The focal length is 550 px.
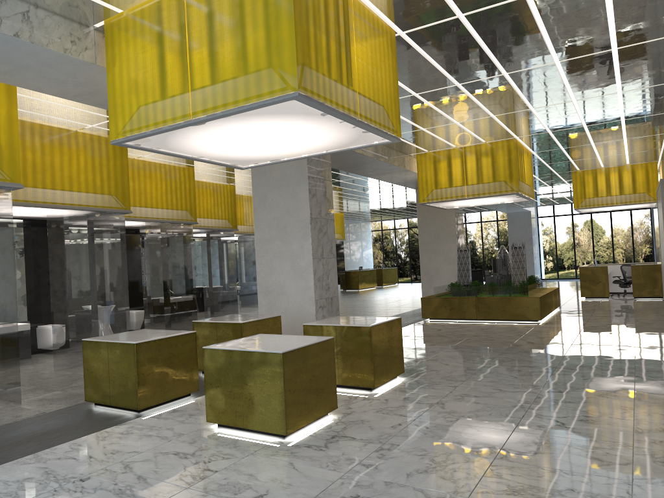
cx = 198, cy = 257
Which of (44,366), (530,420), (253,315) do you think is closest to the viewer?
(530,420)

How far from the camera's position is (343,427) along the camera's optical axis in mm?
7540

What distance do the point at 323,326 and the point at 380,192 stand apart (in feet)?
72.9

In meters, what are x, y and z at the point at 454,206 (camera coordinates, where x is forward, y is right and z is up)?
(21.10, 9.79, 1.94)

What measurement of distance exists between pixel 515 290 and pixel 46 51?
16.9 meters

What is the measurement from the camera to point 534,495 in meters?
5.16

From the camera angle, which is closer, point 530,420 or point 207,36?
point 207,36

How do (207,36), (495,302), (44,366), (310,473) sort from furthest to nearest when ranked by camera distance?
(495,302)
(44,366)
(207,36)
(310,473)

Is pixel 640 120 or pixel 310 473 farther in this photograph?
pixel 640 120

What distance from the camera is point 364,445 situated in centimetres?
676

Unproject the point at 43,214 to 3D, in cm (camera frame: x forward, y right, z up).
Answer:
(1508, -420, 117)

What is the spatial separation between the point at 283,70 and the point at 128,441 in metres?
5.08

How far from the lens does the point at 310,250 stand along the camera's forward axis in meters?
13.4

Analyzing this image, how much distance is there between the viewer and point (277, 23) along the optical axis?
6.29 metres

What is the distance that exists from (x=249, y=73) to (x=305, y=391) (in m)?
4.16

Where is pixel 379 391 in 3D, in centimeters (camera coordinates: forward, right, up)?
(951, 312, -230)

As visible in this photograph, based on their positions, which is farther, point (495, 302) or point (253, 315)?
point (495, 302)

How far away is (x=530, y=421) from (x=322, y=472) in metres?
3.44

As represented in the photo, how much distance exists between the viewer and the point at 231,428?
301 inches

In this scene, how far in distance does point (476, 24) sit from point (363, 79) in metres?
2.68

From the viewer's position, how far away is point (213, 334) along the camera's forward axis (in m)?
11.4

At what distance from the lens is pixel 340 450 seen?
21.8ft

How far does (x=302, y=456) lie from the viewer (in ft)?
21.3
